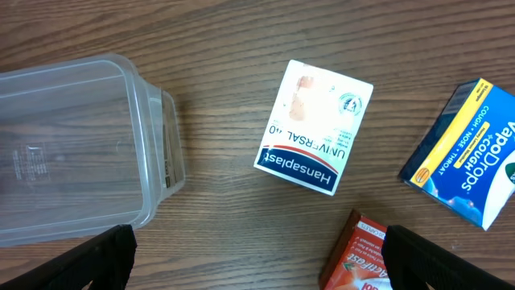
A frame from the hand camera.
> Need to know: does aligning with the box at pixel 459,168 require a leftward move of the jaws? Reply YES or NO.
NO
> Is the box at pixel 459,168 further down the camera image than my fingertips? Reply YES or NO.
NO.
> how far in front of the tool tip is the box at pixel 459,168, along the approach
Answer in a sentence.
Ignoring sideways offset, the box at pixel 459,168 is ahead of the fingertips along the gripper's pointing direction by 13.2 centimetres.
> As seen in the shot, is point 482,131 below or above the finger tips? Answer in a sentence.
Point 482,131 appears above the finger tips in the shot.
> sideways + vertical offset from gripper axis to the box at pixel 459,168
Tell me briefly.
It's 18.3 centimetres to the right and 4.6 centimetres down.
